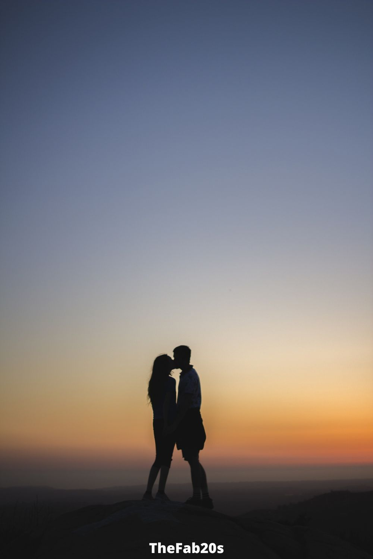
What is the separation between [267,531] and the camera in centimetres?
670

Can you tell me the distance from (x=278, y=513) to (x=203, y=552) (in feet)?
28.9

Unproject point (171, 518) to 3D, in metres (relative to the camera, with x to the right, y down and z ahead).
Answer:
(-0.19, 3.13, 6.29)

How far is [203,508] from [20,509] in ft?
16.2

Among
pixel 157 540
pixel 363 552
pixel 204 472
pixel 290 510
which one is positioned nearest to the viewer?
pixel 157 540

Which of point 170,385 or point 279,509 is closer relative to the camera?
point 170,385

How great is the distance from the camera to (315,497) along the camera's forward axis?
2306 cm

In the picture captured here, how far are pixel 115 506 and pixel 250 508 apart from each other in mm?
45975

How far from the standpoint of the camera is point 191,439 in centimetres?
803

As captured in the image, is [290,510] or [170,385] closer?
[170,385]

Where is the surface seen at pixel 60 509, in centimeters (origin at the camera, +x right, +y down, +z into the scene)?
(-500, 911, 1905)

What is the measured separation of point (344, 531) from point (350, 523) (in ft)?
16.5

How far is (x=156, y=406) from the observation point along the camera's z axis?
339 inches

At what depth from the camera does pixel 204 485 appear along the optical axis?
7.99 m

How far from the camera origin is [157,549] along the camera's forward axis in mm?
5445

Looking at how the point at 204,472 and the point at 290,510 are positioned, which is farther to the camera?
the point at 290,510

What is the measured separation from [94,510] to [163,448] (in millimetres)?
1486

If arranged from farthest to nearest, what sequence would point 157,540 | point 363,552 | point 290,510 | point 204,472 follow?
point 290,510 > point 204,472 > point 363,552 > point 157,540

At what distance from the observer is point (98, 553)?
5.53 m

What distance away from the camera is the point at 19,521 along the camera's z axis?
9.36m

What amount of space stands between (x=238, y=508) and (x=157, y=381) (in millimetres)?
46351

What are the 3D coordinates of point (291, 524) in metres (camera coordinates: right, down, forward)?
(1.85, 4.32, 8.45)

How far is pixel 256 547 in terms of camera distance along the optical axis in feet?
19.5
